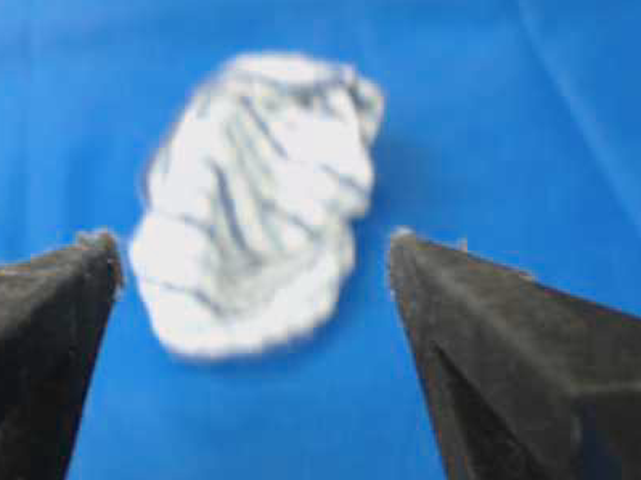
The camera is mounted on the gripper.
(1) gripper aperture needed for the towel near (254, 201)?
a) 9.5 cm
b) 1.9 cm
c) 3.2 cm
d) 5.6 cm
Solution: a
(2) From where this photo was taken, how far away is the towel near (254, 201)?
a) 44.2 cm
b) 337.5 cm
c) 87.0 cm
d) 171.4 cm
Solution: a
